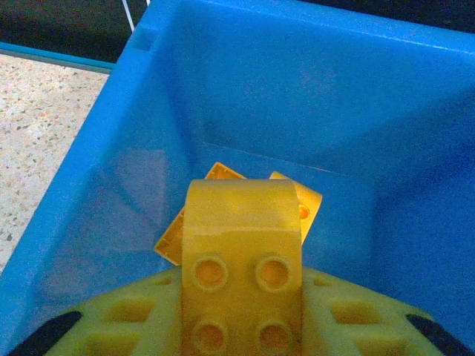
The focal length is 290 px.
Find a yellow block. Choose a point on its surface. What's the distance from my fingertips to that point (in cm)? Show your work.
Where the fingertips would meet: pixel (241, 283), depth ≈ 9.3 cm
Yellow block: pixel (241, 222), depth ≈ 8.1 cm
Ahead = object depth − fingertip depth = 8.1 − 9.3 = -1.2 cm
Right of the fingertips ≈ 0.0 cm
Down from the fingertips ≈ -2.2 cm
Distance = √(ahead² + right² + down²) = √((-1.2)² + 0.0² + (-2.2)²) = 2.5 cm
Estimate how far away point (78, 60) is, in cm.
24.8
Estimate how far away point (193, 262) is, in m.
0.078
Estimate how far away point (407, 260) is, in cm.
14.4
